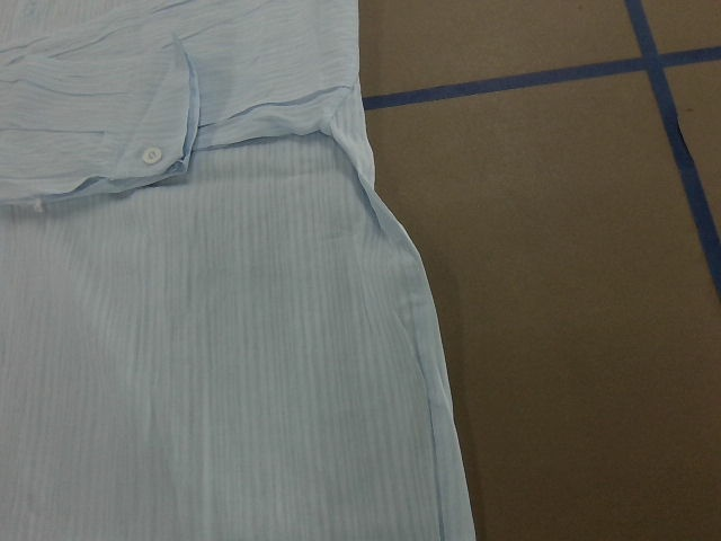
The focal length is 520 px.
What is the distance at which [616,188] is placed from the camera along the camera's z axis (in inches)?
11.67

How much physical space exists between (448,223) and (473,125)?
6.9 centimetres

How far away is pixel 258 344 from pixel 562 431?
6.50 inches

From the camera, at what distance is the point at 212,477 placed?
27.0 cm

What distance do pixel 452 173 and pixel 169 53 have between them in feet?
0.738

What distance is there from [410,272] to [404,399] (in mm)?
69

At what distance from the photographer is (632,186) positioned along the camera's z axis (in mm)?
296

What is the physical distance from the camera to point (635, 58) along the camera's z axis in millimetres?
325

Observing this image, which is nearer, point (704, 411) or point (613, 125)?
point (704, 411)

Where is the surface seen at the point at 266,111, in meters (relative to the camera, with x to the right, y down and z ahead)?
(-0.062, -0.103, 0.341)

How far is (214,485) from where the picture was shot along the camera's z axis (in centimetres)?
26.9

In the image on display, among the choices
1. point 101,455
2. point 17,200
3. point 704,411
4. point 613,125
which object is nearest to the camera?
point 704,411

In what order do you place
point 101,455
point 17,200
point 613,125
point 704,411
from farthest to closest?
point 17,200 → point 613,125 → point 101,455 → point 704,411

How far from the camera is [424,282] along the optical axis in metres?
0.288

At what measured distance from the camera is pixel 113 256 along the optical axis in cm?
32.3

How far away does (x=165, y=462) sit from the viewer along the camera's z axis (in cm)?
27.6

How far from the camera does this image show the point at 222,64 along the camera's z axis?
0.365 metres

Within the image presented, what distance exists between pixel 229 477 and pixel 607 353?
0.205 metres

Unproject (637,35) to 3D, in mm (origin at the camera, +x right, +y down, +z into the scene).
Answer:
(175, -148, 330)

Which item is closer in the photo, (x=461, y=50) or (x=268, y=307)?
(x=268, y=307)

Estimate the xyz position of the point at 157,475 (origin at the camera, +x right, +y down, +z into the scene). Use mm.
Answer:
(-108, 109, 275)

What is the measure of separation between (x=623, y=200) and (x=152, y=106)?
0.307 meters

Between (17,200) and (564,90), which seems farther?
(17,200)
